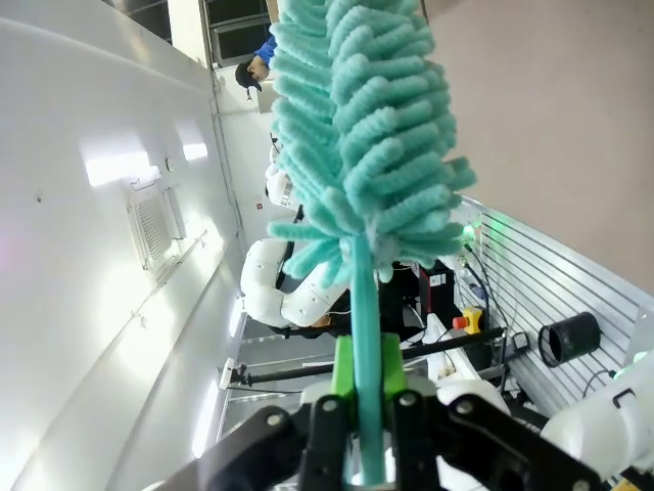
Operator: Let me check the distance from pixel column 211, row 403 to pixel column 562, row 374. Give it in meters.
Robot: The 3D distance between pixel column 211, row 403 and pixel column 562, row 374 comes to 3.81 meters.
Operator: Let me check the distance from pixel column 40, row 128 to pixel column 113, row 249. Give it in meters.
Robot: The 3D distance between pixel column 40, row 128 and pixel column 113, row 249 comes to 1.04 meters.
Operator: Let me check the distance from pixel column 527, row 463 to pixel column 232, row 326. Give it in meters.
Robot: The 3D distance between pixel column 527, row 463 and pixel column 232, row 326 comes to 5.23 meters.
